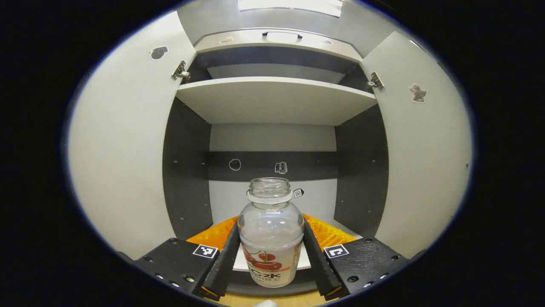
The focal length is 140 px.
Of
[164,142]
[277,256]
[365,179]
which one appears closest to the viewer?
[277,256]

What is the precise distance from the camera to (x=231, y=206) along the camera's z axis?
0.427 metres

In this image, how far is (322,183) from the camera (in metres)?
0.470

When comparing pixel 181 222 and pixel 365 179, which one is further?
pixel 365 179

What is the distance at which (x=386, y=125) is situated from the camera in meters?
0.222

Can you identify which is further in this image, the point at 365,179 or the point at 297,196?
the point at 297,196

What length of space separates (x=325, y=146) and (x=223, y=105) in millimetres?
374

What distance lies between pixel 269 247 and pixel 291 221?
1.23 inches

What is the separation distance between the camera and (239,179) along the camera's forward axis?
0.436 meters

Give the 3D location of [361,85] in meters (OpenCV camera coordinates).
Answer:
(0.237, -0.220, 0.275)

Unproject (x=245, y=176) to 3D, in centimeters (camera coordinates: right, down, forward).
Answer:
(-9.6, 7.6, 43.9)

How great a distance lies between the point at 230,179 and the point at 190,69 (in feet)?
1.266

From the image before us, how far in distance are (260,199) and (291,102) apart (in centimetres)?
27.3

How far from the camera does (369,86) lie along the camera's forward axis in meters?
0.241

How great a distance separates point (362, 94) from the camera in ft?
0.770

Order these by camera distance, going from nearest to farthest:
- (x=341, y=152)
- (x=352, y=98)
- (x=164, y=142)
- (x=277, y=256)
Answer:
(x=277, y=256)
(x=164, y=142)
(x=352, y=98)
(x=341, y=152)

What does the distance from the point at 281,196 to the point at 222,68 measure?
16.10 inches

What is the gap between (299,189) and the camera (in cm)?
45.8

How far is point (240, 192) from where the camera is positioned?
43.4cm

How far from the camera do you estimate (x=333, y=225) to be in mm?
426

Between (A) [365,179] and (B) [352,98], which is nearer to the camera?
(B) [352,98]

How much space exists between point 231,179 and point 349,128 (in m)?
0.432

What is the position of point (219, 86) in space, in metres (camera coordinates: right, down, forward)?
(-0.106, -0.150, 0.214)
